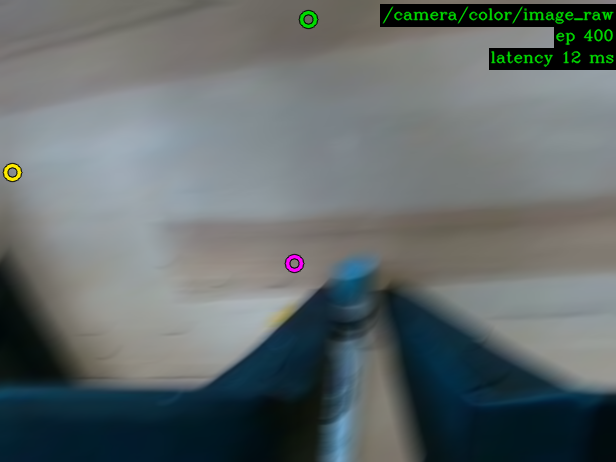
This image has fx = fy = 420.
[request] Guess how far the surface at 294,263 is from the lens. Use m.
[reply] Approximately 0.103m
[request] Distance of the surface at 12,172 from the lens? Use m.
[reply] Approximately 0.104m
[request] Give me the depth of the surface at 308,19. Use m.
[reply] Approximately 0.077m
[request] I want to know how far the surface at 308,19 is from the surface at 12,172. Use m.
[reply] Approximately 0.081m
